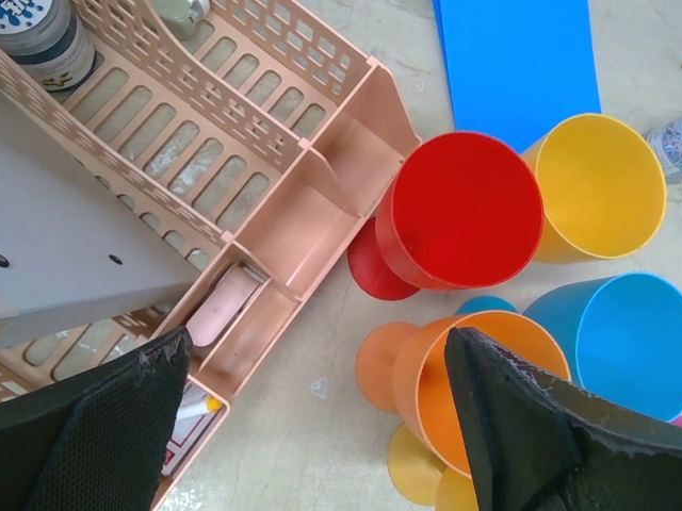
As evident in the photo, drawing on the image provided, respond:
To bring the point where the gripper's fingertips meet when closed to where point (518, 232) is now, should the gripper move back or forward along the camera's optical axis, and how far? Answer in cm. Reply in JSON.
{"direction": "forward", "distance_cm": 10.1}

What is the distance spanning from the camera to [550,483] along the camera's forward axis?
8.1cm

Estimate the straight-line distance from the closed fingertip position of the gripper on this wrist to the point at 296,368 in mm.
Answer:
232

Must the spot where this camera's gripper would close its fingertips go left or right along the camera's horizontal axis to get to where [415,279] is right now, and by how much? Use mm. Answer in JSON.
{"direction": "right", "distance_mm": 44}

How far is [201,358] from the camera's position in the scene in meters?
0.313

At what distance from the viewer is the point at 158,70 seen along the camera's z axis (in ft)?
1.172

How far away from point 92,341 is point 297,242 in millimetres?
171

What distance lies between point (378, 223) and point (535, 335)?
0.102m

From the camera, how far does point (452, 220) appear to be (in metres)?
0.295

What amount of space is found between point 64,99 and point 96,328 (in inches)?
7.27

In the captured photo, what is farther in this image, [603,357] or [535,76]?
[535,76]

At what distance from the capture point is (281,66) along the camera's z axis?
0.400 m

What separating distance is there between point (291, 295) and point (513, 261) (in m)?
0.163

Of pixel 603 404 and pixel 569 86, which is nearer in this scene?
pixel 603 404

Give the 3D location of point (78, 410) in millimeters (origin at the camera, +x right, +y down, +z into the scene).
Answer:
(-48, 28, 84)

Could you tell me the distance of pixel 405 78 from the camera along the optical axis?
0.425 metres

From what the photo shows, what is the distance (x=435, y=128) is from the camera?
42.2cm

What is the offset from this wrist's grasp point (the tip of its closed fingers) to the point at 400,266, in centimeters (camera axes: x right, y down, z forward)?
(3.7, -2.0, 10.3)

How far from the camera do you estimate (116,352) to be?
1.144ft

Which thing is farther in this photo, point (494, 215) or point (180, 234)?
point (180, 234)

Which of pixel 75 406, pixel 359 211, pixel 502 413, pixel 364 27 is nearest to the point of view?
pixel 75 406

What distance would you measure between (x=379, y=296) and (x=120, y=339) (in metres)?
0.205

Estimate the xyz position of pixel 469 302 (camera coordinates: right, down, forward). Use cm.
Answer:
(11.3, 4.2, 39.8)

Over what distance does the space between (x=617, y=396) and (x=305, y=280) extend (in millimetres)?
220

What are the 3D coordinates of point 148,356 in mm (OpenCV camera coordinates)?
(-48, 25, 116)

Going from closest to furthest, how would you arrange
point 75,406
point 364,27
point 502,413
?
point 75,406 → point 502,413 → point 364,27

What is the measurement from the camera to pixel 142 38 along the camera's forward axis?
1.064ft
